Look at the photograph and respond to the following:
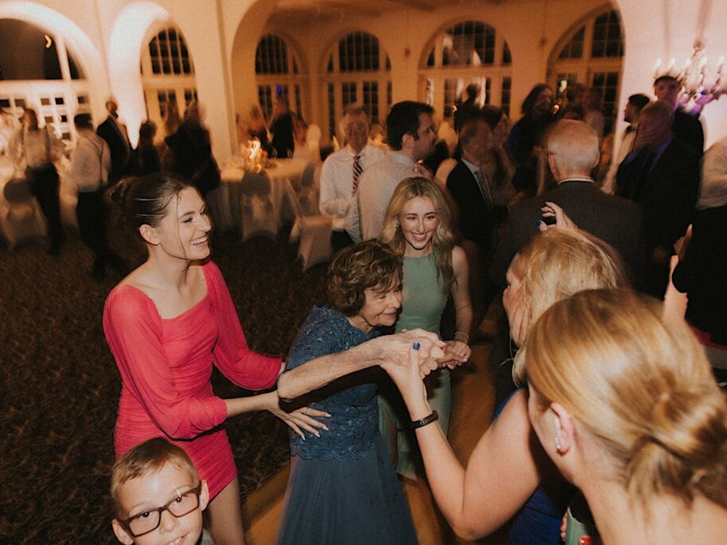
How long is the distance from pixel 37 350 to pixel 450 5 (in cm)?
1100

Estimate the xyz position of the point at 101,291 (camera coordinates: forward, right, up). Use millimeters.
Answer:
(5415, -2673, -192)

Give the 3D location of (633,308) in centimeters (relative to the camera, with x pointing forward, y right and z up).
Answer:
(81, 40, -5)

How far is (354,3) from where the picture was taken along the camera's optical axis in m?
11.5

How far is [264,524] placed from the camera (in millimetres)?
2502

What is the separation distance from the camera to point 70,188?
292 inches

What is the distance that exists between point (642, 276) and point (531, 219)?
65cm

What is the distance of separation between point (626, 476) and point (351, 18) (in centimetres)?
1427

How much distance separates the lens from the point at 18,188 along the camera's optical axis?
266 inches

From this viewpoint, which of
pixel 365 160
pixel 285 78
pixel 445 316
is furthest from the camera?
pixel 285 78

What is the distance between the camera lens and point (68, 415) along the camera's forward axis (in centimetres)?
338

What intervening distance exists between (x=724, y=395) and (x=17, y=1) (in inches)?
464

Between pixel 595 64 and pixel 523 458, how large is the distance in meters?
11.8

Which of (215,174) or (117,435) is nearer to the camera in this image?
(117,435)

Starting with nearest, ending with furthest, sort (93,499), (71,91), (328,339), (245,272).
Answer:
(328,339) < (93,499) < (245,272) < (71,91)

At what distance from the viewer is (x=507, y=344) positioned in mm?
2548

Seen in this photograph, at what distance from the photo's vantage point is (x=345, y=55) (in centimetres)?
1435

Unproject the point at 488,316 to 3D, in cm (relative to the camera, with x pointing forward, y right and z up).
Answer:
(469, 109, -38)

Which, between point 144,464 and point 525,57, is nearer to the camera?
point 144,464

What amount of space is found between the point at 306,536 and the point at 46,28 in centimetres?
1189

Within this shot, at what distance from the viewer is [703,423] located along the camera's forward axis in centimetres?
71

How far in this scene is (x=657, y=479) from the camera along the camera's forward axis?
0.73m

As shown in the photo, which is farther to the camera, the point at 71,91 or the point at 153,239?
the point at 71,91
